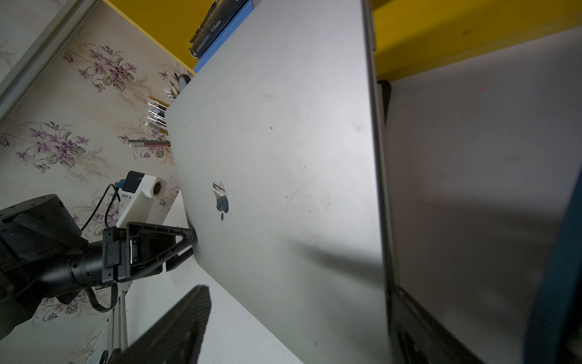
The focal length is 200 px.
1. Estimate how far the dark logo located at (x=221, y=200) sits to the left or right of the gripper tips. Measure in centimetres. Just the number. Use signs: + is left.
6.7
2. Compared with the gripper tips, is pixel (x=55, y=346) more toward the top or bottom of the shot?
bottom
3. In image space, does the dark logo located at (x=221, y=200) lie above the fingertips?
yes
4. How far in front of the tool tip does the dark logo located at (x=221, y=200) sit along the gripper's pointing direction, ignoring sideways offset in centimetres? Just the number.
9.8
